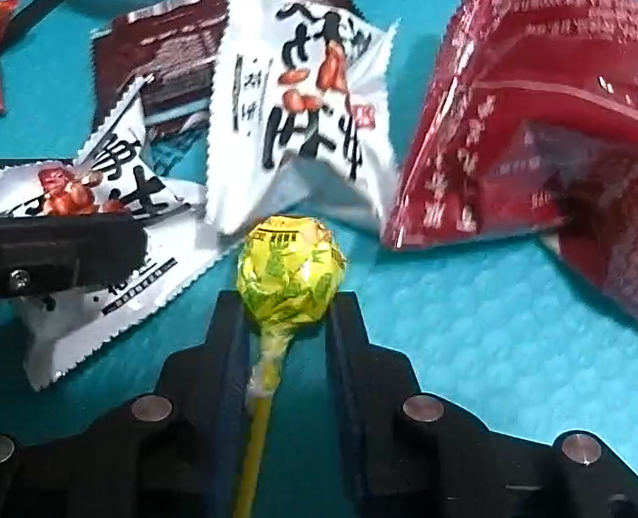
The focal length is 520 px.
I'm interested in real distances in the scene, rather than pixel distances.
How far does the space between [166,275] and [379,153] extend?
0.215ft

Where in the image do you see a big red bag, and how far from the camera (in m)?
(569, 118), 0.098 m

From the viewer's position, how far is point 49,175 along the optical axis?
120mm

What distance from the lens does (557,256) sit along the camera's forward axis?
135mm

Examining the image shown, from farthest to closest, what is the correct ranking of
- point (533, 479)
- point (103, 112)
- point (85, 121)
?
point (85, 121)
point (103, 112)
point (533, 479)

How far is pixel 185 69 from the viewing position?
150 millimetres

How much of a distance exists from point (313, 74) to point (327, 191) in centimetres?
3.0

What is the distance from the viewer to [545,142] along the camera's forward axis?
107mm

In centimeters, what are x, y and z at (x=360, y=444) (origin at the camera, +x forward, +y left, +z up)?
(7.9, -0.7, -3.0)

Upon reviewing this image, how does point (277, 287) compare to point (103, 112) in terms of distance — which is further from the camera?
point (103, 112)

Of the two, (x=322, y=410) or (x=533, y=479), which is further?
(x=322, y=410)

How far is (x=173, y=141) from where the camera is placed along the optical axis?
166mm

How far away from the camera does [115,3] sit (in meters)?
0.206

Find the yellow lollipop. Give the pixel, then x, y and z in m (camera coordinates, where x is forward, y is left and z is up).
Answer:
(289,270), at (0.115, 0.006, -0.003)

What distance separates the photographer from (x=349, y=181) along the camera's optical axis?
0.415ft

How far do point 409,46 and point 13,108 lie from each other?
160mm

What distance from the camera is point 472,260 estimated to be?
138mm

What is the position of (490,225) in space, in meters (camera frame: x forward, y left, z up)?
(0.122, -0.042, 0.007)

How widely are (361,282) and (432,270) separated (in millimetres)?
19
